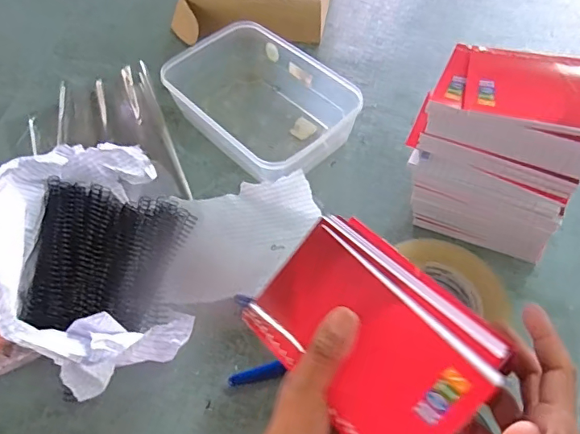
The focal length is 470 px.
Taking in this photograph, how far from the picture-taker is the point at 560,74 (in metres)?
0.370

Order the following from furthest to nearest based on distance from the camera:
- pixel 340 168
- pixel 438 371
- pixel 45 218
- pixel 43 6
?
pixel 43 6 → pixel 340 168 → pixel 45 218 → pixel 438 371

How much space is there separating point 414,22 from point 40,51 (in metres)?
0.590

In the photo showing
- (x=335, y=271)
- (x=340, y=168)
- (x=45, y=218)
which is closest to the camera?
(x=335, y=271)

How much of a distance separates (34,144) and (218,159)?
25.5cm

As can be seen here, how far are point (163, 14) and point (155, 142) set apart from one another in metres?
0.288

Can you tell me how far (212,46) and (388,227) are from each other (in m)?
0.332

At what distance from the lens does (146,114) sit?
64.3 centimetres

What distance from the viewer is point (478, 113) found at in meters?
0.363

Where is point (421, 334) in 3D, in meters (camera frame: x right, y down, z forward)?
(0.071, 0.063, 0.257)

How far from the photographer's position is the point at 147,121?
63.8 cm

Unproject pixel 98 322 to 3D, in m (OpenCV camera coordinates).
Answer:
(-0.166, 0.091, 0.408)

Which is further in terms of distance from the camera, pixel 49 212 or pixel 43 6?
pixel 43 6

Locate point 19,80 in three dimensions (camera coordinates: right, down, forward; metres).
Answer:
(-0.402, -0.203, 0.688)

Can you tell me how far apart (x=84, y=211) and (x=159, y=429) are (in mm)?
229

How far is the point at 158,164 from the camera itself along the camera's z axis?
1.916 feet

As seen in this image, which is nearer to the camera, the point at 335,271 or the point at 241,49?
the point at 335,271

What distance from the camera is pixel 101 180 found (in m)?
0.524

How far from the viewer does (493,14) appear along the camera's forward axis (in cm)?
74.0

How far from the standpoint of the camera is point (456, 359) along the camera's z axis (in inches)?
9.72

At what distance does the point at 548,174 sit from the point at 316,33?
421mm

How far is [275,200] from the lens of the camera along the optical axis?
20.66 inches

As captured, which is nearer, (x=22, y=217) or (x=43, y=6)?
(x=22, y=217)
